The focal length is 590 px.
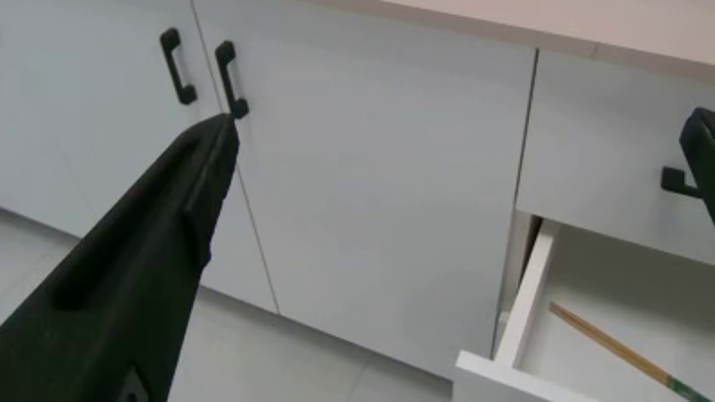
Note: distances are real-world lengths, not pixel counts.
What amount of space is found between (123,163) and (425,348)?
0.547m

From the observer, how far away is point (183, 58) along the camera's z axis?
0.722 m

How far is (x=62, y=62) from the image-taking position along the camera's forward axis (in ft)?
2.769

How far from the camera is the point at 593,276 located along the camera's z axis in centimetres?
77.5

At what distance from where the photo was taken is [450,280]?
778mm

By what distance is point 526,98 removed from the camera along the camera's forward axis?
1.777 ft

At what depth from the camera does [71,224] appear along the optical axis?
3.870 feet

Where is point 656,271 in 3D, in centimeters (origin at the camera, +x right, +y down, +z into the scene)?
(41.1, 9.8, 77.1)

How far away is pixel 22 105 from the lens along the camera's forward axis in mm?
968

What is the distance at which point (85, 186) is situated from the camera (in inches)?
41.49

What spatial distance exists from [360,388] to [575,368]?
0.459 m

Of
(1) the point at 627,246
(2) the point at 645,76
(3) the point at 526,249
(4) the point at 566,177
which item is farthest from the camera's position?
(1) the point at 627,246

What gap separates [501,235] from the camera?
680mm

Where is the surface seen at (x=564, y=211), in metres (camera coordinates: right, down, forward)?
(0.224, 0.012, 0.615)

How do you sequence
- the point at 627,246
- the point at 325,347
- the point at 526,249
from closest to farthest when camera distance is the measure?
the point at 526,249 < the point at 627,246 < the point at 325,347

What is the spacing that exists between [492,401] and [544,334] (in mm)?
209

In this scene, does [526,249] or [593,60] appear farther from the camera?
[526,249]

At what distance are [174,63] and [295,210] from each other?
0.807ft

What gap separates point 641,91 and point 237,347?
877 millimetres

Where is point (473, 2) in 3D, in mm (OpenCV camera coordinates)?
(106, -180, 515)

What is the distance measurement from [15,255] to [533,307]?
1.129m

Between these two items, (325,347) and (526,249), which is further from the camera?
(325,347)
